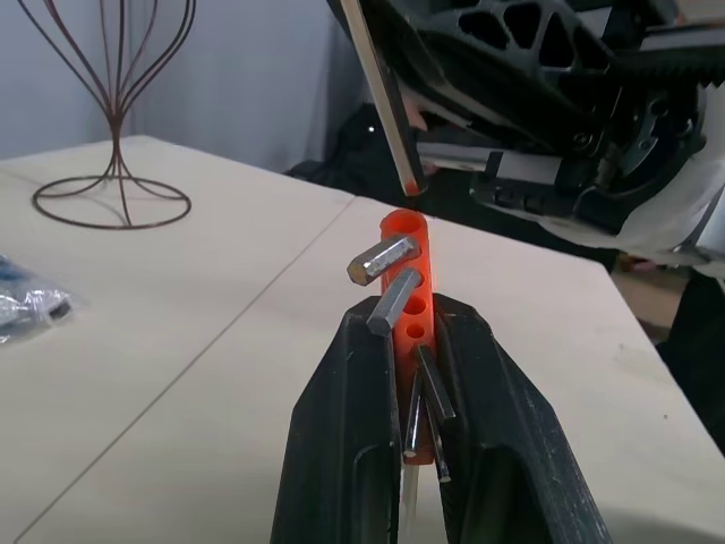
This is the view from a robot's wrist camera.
Is the separation between the hex key holder at (416,364) and the camera under 7 in?
(1) No (2) Yes
2

what is distance of the surface at (664,221) to the camera
(1) 4.9 in (2) 21.0 in (3) 2.3 in (4) 10.1 in
1

Which one is deeper in the image, the surface at (659,116) or the surface at (102,315)?
(1) the surface at (659,116) (2) the surface at (102,315)
2

I'd like the distance from the camera to the surface at (496,192).
(1) 4.7 in (2) 3.0 in
1

